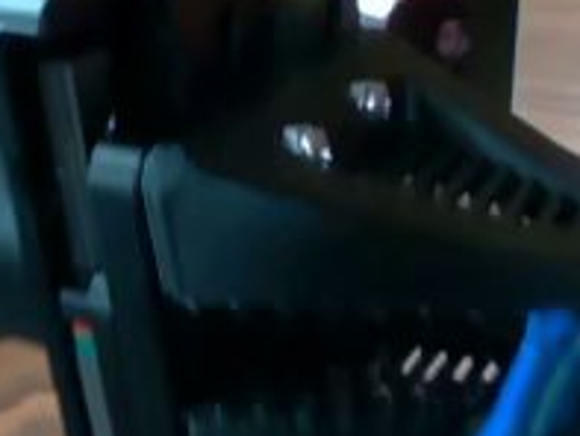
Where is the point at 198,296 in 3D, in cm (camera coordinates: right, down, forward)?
(-1.3, 1.1, 13.4)

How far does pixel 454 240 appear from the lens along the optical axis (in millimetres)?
123

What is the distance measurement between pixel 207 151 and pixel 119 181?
1.3 cm

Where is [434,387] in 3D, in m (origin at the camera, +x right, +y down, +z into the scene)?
(0.023, 0.026, 0.147)

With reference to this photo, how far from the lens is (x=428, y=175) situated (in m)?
0.15

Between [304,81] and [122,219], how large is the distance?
4.0 cm

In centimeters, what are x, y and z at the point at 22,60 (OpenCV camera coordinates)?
(-3.8, -2.2, 13.7)

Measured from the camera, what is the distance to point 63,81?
13.8 centimetres

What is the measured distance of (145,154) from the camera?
0.13 meters

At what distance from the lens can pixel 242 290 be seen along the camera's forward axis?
0.13m

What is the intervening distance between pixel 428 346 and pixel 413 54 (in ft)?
0.16

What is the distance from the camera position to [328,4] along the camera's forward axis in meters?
0.17

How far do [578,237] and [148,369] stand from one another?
66mm

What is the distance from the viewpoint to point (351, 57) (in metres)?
0.16

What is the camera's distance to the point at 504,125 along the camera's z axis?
149 millimetres

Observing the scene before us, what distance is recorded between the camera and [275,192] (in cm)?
12.6

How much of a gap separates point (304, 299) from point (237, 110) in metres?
0.03
